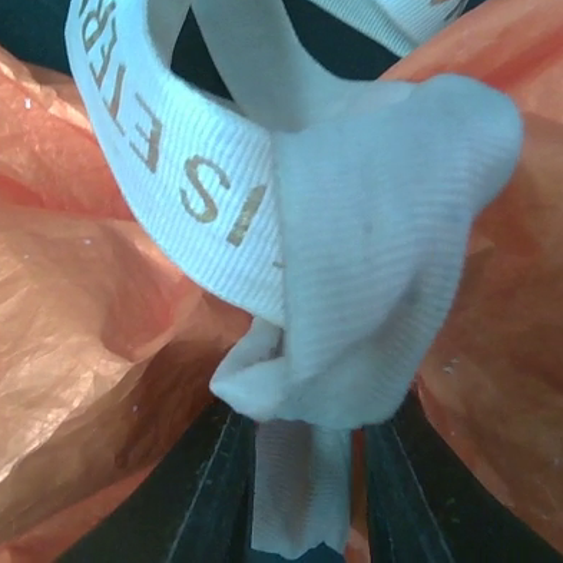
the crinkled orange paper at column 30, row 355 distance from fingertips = 0.046 metres
